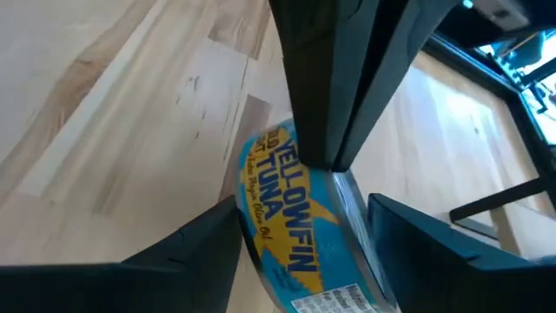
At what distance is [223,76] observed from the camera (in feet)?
0.69

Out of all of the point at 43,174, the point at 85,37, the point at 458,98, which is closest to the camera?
the point at 43,174

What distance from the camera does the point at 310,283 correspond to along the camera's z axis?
0.08 metres

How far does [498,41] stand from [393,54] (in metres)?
0.09

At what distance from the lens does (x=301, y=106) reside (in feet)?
0.26

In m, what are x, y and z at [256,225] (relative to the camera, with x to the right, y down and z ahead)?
(-0.008, 0.022, 0.089)

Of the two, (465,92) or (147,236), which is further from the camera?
(465,92)

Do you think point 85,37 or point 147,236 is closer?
point 147,236

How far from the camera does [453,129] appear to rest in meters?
0.33

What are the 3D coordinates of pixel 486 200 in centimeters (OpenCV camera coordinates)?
(16.3, 3.5, 22.5)

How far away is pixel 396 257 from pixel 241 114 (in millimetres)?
145

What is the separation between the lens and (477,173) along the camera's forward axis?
0.31m

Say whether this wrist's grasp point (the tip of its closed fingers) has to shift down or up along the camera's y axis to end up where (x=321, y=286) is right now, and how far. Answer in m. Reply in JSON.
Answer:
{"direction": "down", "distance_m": 0.020}

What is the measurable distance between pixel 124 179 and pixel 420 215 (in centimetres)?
13.8

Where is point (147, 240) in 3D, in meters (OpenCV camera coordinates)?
(-0.067, 0.041, 0.137)

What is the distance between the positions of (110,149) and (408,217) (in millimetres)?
147

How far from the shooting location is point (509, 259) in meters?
0.06

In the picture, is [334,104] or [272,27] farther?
[272,27]

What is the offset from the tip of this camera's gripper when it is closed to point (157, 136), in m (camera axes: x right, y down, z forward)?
(-0.084, -0.031, 0.056)

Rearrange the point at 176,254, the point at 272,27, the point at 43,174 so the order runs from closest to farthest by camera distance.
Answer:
1. the point at 176,254
2. the point at 43,174
3. the point at 272,27

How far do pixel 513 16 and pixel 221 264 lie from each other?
0.15 meters

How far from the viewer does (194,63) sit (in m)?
0.20

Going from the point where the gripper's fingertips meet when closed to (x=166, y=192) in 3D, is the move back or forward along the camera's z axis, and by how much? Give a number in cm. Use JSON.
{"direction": "forward", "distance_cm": 4.2}

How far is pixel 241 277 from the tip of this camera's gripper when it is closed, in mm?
68

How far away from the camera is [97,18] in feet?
0.60

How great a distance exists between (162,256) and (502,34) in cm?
16.2

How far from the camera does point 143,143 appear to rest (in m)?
0.16
